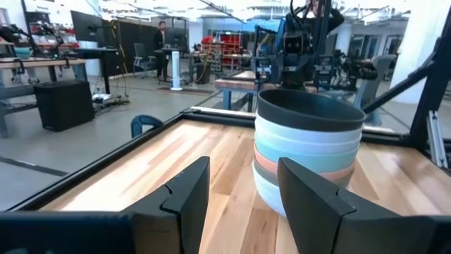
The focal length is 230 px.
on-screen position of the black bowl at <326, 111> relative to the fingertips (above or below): above
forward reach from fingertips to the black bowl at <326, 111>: 26.3cm
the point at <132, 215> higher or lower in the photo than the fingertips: lower
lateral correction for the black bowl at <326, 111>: right
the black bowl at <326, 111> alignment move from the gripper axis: right: 15.2cm and down: 4.5cm
